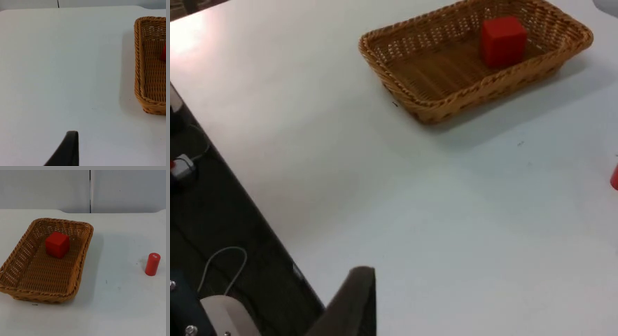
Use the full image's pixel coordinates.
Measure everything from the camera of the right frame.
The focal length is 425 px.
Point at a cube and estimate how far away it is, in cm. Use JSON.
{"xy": [503, 41], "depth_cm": 59.3}
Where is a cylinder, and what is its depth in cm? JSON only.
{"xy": [614, 176], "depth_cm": 48.4}
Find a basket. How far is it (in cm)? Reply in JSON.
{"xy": [387, 73], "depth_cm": 55.6}
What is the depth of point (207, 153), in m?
1.65
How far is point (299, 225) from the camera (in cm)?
47.9
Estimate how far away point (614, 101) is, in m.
0.59
